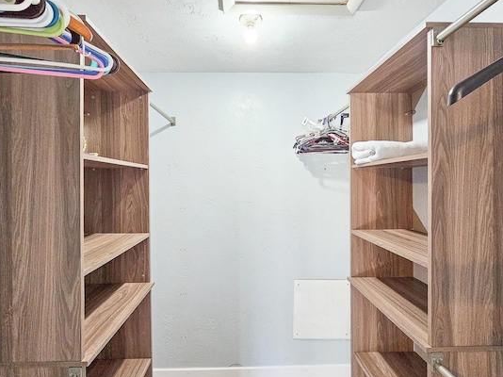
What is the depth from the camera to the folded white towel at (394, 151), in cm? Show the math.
Edges: (351, 155), (426, 142)
True size across the line of sight: about 31.6 cm
Apparent size = sqrt((426 - 351)^2 + (155 - 142)^2) = 76 px
Focal length: about 380 px
Distance from the camera = focal length * true size / apparent size = 380 * 31.6 / 76 = 158.0 cm
